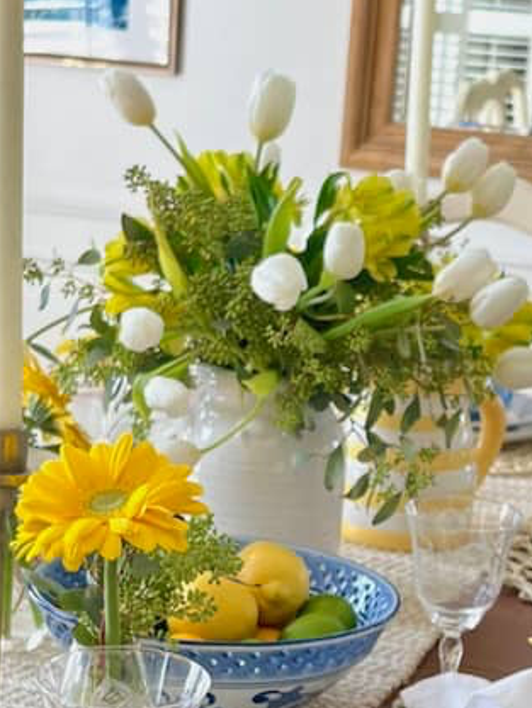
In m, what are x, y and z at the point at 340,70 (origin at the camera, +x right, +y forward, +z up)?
(0.14, 3.32, 0.53)

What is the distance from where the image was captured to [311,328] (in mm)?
1422

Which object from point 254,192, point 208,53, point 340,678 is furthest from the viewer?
point 208,53

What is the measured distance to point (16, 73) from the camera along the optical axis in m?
1.03

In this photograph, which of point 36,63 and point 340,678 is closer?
point 340,678

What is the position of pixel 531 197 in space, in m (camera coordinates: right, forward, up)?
(0.38, 2.60, 0.23)

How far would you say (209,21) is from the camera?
3397 millimetres

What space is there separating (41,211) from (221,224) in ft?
7.10

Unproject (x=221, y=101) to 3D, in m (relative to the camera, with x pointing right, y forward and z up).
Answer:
(-0.08, 3.41, 0.48)

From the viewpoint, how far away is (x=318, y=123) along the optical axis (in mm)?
3345

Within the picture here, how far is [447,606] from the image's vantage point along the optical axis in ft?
4.34

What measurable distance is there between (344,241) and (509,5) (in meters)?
1.94

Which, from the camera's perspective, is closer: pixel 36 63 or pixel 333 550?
pixel 333 550

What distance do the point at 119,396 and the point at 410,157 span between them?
0.43 m

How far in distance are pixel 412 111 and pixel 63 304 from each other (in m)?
1.95

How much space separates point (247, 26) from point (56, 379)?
80.6 inches

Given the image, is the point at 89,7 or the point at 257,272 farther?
the point at 89,7

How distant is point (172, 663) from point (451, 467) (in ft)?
1.66

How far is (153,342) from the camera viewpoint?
1397mm

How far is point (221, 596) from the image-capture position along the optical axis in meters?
1.25

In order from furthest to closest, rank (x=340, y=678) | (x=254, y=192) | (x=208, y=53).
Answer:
(x=208, y=53) > (x=254, y=192) > (x=340, y=678)

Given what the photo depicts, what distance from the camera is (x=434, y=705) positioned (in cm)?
124

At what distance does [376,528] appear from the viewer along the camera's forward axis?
5.83ft
